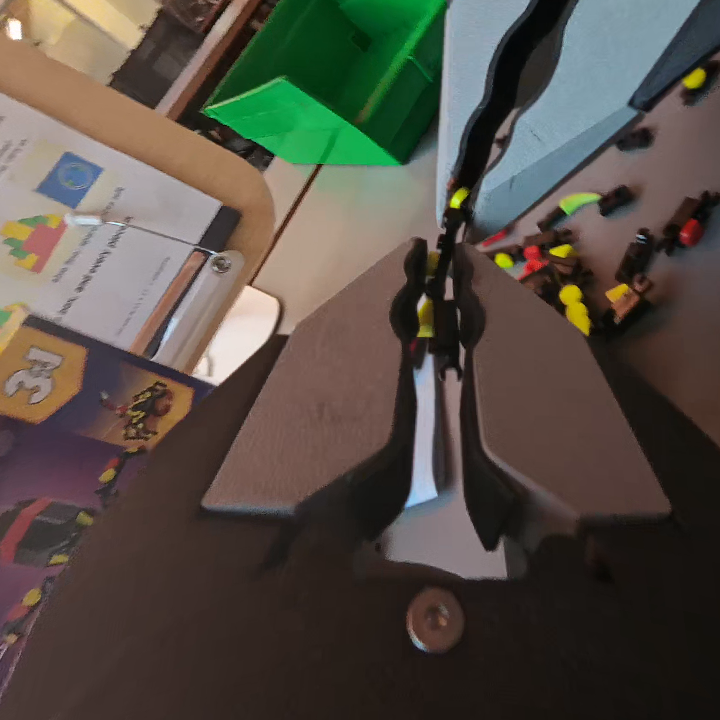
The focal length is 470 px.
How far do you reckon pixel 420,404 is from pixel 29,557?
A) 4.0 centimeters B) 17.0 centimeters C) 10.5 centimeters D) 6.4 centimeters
B
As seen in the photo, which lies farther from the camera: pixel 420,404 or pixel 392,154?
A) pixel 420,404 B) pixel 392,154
B
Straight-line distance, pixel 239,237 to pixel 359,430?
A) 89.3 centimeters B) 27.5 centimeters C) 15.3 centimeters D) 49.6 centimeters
B
